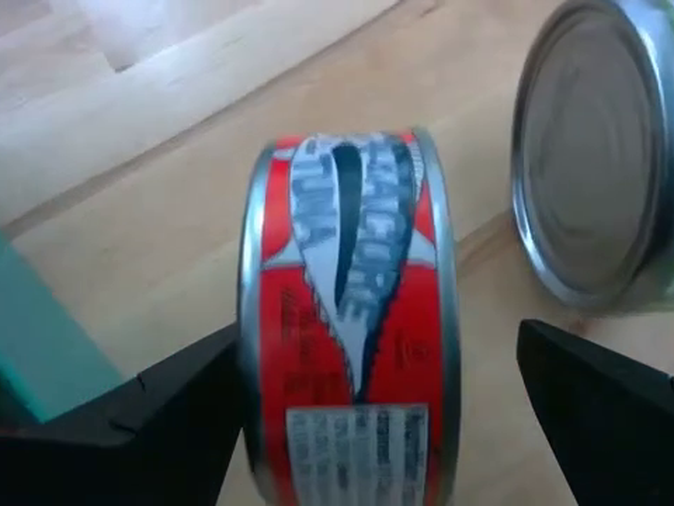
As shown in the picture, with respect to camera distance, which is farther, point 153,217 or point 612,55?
point 153,217

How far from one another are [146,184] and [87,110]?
43mm

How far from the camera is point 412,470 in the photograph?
77 mm

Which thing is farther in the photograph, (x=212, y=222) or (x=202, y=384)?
(x=212, y=222)

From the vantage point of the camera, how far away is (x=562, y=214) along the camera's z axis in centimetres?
13.3

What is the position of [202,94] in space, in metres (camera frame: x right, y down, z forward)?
(-0.054, -0.063, 0.184)

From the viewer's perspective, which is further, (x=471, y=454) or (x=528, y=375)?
(x=471, y=454)

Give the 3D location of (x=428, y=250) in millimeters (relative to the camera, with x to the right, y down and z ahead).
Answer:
(15, 0, 74)

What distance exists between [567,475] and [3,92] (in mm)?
232

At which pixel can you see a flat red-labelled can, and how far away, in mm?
(351, 304), 73 mm

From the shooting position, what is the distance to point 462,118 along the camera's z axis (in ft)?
0.588

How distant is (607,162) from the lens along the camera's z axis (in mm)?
107

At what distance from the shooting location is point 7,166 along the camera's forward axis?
0.575 feet

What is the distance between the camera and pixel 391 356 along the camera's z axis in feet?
0.238

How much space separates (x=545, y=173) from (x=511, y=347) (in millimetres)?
58

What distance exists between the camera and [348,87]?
184 mm

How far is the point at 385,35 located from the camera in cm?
19.2

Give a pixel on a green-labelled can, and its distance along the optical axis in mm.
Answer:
[655,155], 90 mm
